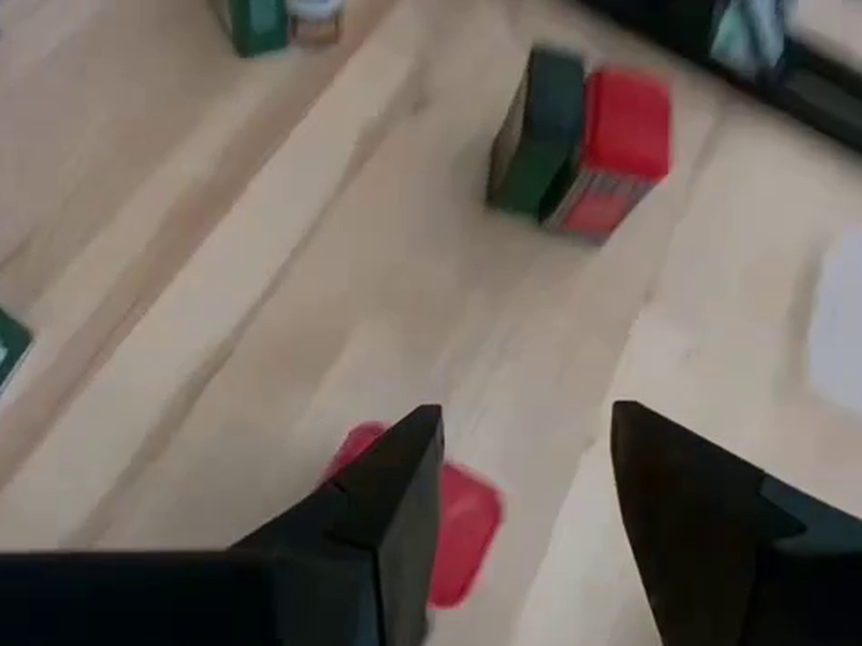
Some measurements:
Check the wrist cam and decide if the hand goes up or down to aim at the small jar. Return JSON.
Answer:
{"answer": "up"}
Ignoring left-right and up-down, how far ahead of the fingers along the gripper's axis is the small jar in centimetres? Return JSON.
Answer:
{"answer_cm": 31}
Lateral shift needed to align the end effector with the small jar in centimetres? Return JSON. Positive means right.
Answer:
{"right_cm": -11}
